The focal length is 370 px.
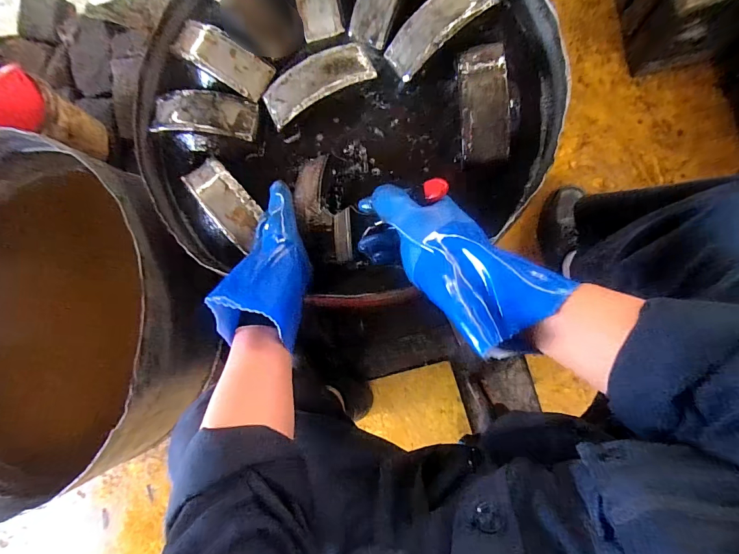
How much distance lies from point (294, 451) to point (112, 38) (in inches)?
41.75

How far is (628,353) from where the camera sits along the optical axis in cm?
24.3

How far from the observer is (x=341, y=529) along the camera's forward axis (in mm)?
356

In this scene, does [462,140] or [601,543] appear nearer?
[601,543]

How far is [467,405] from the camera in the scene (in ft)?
2.48

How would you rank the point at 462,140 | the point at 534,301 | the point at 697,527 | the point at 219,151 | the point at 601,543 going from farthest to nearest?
the point at 219,151 → the point at 462,140 → the point at 534,301 → the point at 601,543 → the point at 697,527

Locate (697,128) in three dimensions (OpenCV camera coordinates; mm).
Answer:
(685, -310, 765)

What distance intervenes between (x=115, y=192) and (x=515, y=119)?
0.56 meters

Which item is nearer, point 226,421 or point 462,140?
point 226,421

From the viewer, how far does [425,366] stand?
2.597 ft

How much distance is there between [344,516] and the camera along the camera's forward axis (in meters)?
0.36

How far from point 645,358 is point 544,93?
1.350 ft

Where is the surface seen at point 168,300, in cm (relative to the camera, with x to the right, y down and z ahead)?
(-29.8, 3.4, 54.3)

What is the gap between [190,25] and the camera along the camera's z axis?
52.7 cm

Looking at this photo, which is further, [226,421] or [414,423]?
[414,423]

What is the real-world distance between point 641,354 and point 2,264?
1.05 metres

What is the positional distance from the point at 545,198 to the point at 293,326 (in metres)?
0.63

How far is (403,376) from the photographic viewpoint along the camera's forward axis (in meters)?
0.80

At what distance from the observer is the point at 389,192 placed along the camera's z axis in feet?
1.23

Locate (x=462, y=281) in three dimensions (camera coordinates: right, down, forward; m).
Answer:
(0.078, 0.004, 0.307)

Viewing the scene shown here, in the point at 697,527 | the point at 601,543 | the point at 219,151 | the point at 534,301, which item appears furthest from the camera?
the point at 219,151

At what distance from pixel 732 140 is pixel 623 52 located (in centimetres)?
28.6

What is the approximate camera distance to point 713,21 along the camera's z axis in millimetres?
739
